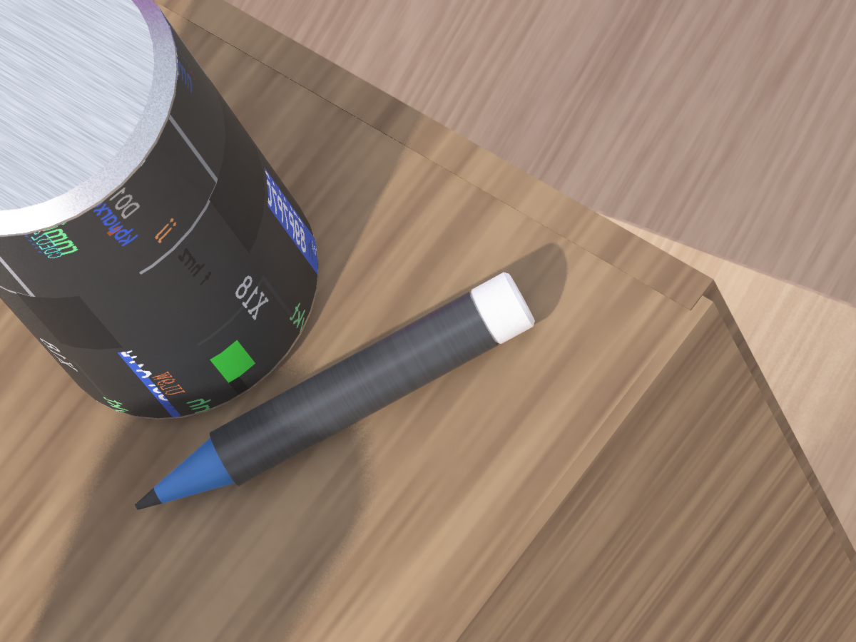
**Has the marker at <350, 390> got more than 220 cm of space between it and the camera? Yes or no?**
No

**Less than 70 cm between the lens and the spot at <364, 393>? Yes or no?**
No

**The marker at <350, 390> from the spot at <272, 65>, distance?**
11.3 cm

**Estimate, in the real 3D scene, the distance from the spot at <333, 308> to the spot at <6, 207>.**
12.0 cm

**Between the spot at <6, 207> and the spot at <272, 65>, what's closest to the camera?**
The spot at <6, 207>

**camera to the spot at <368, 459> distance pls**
91.4 cm

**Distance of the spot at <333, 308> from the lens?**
93.8 cm

